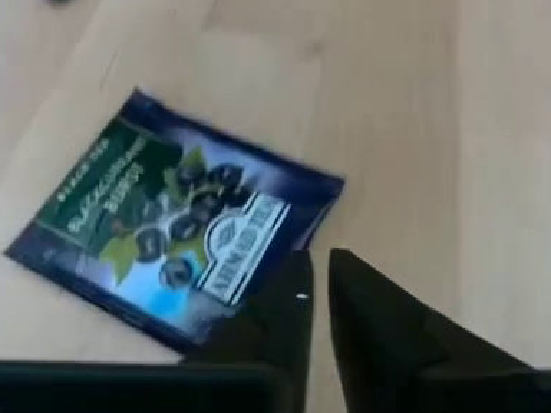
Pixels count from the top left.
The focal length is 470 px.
Of the point at (x=194, y=36) and the point at (x=534, y=343), the one sitting further away is the point at (x=194, y=36).
The depth of the tabletop located at (x=488, y=99) is 6 in.
From the lens, the point at (x=363, y=268) is about 4 in away.
Of the point at (x=391, y=56) and the point at (x=33, y=222), the one sitting further away is the point at (x=391, y=56).
distance from the point at (x=33, y=222) to the tabletop located at (x=488, y=99) is roughly 6 in
The point at (x=391, y=134) appears at a camera distance of 6 in.
Between the point at (x=363, y=268) and the point at (x=391, y=56), the distance is 4 in.
